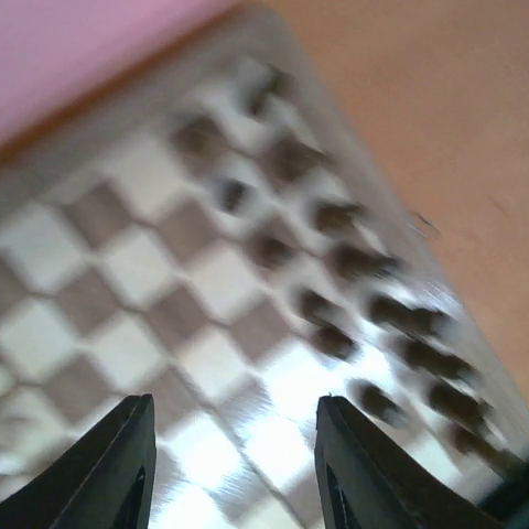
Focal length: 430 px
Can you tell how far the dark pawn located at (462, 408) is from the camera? 20.9 cm
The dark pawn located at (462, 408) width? 1.4 cm
